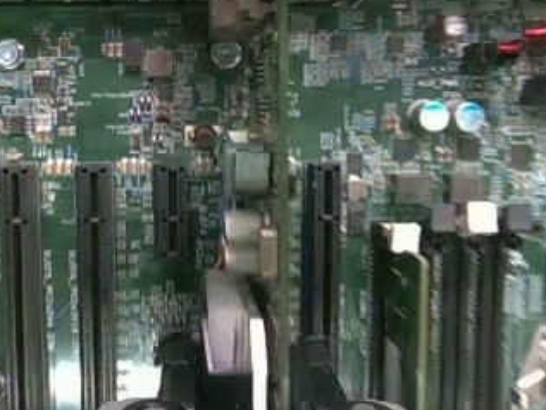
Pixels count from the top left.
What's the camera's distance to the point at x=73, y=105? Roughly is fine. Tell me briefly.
Looks like 178 mm.
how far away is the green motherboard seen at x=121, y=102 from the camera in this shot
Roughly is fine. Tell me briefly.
Maybe 180 mm.
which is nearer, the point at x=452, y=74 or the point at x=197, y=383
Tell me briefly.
The point at x=197, y=383.
